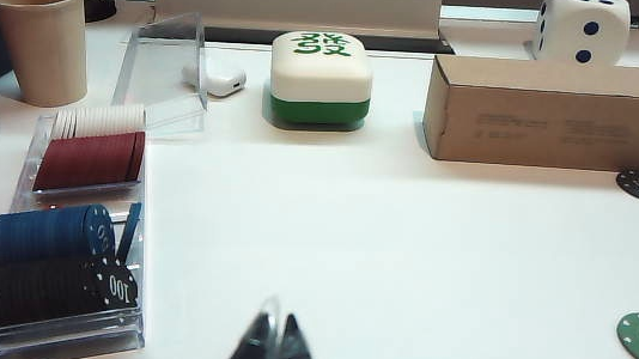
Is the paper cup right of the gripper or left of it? left
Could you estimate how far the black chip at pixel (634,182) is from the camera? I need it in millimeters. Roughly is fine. 428
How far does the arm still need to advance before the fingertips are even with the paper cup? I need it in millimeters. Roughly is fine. 348
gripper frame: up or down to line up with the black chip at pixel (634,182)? down
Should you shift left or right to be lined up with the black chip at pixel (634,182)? right
